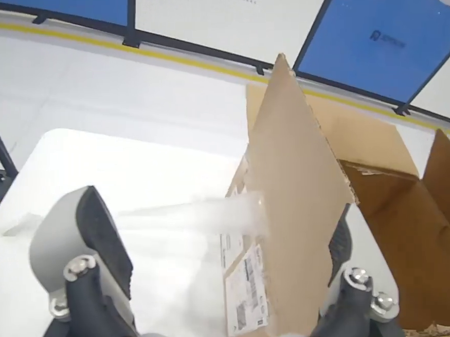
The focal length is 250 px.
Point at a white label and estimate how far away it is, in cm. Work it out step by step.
Location: (247, 313)
Opposite edges: (242, 259), (248, 331)
Span in pixels = sqrt((248 - 242)**2 + (331 - 259)**2) = 72 px
Physical span ~ 7.6 cm
Depth = focal length * physical span / span in pixels = 250 * 7.6 / 72 = 26.4 cm
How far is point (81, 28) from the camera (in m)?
1.983
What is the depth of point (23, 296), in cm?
29.1
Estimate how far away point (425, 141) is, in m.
2.599
